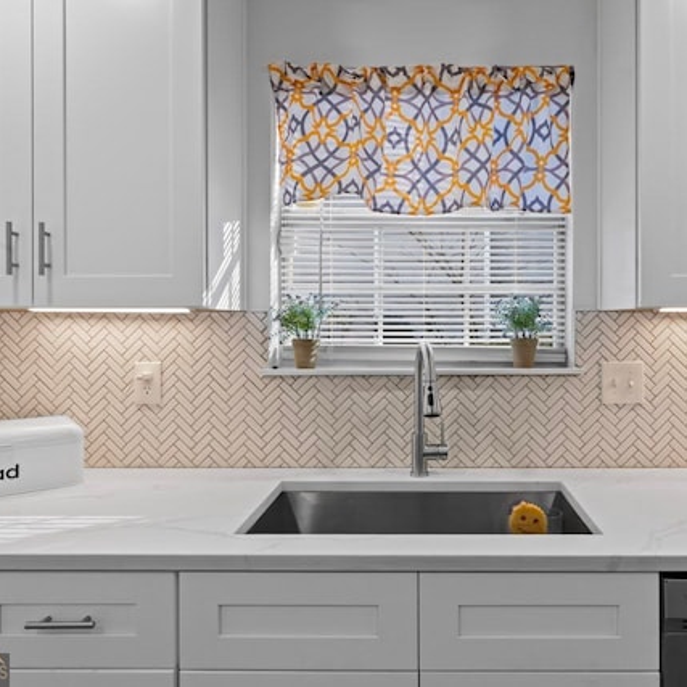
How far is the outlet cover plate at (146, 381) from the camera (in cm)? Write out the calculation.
Edges: (148, 361), (147, 405)
Real size ≈ 12.9 cm
Size in the image = √((148 - 147)² + (405 - 361)²) = 44 px
Focal length ≈ 730 px
Depth = focal length × real size / size in the image = 730 × 12.9 / 44 = 214.0 cm
